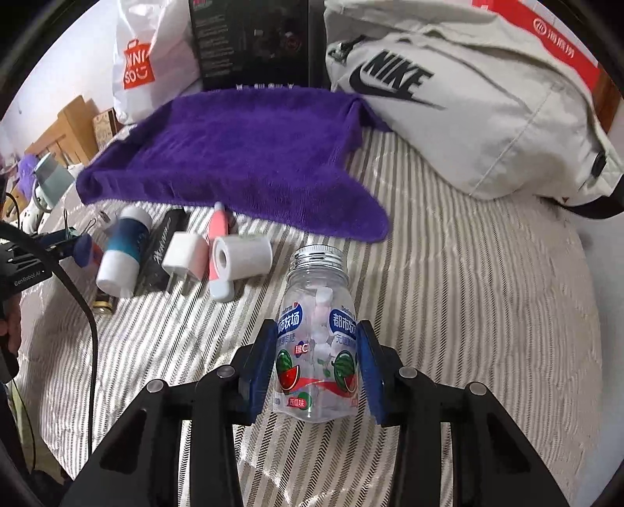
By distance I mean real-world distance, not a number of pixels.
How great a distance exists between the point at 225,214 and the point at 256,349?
0.440ft

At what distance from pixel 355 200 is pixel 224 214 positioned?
105 mm

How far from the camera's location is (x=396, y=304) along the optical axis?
0.509ft

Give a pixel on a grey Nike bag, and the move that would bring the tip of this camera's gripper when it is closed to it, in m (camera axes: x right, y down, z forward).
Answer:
[468,113], offset (0.132, -0.170, 0.019)

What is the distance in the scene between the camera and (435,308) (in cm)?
15.3

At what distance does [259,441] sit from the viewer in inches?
4.35

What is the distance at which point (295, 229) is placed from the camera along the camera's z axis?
18.5cm

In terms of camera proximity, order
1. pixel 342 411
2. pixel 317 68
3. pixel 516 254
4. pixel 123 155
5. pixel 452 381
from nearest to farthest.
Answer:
pixel 342 411 → pixel 452 381 → pixel 516 254 → pixel 123 155 → pixel 317 68

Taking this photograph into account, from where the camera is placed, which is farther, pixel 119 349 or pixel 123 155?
pixel 123 155

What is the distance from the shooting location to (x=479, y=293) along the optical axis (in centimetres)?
15.7

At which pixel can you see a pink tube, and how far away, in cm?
(218, 225), 17.5 cm

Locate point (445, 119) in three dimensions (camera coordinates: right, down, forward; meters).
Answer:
(0.121, -0.137, 0.170)

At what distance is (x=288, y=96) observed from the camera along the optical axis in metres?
0.268

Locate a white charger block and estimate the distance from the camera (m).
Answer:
[183, 259], 0.146 m

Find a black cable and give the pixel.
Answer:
[78, 296]

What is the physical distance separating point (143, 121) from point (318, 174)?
13.28 inches

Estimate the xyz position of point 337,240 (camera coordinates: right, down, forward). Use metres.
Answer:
(0.016, -0.018, 0.179)

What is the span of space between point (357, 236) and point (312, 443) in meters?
0.143

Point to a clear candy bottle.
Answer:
(317, 351)

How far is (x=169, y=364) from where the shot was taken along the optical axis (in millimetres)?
131

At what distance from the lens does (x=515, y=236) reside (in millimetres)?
187

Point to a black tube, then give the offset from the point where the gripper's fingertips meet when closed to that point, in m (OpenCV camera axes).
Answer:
[160, 254], offset (-0.127, -0.046, 0.034)

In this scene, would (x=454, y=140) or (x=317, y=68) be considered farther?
(x=317, y=68)
